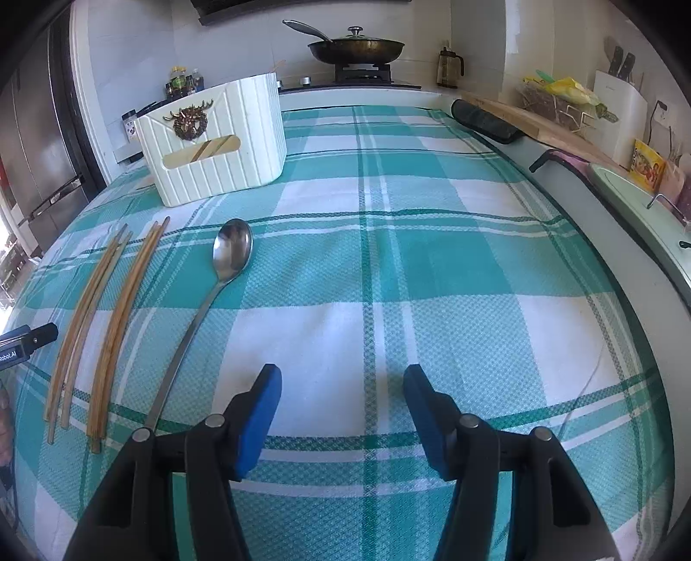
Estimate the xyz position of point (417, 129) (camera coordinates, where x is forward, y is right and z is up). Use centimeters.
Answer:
(39.7, 13.9, 30.8)

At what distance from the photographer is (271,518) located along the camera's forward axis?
81 mm

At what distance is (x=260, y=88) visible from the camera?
188 millimetres

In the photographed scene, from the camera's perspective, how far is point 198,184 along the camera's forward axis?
248 millimetres

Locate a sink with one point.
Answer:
(638,202)

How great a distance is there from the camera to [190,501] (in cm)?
4.1

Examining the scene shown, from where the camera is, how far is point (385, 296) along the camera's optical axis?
0.156 meters

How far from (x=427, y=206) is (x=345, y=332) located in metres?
0.148

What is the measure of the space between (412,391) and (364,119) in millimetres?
533

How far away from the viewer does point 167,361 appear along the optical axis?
0.132m

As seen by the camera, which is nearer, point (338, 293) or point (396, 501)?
point (396, 501)

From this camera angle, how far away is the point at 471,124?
0.360 metres

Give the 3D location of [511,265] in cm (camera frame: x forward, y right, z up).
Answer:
(16.6, 12.6, 2.4)

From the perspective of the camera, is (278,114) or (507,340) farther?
(278,114)

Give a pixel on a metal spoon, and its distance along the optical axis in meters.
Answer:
[232, 250], 0.169 meters

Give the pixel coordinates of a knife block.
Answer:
[620,95]

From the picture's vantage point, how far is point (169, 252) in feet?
0.660

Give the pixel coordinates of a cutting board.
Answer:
(539, 125)

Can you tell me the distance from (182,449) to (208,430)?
0.012 metres

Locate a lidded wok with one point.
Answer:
[356,45]

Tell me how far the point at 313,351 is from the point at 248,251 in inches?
3.38

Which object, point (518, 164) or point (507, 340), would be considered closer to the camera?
point (507, 340)
